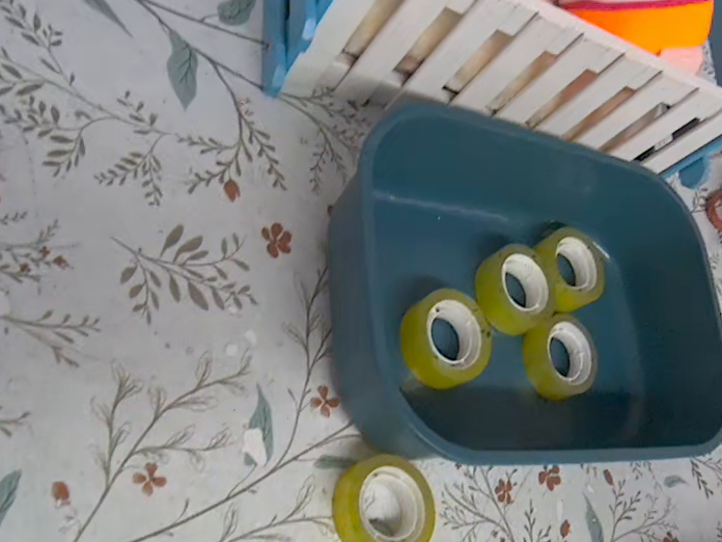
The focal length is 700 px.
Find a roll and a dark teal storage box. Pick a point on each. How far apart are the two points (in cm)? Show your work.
Roll: pixel (444, 363), depth ≈ 37.3 cm
Dark teal storage box: pixel (465, 182), depth ≈ 40.7 cm
Difference in the image plane ≈ 9.9 cm
Depth difference = 40.7 - 37.3 = 3.4 cm
Total distance = √(difference in the image plane² + depth difference²) = √(9.9² + 3.4²) = 10.5 cm
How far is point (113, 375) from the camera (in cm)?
29.5
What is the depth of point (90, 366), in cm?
29.1
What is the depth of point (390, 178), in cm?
38.7
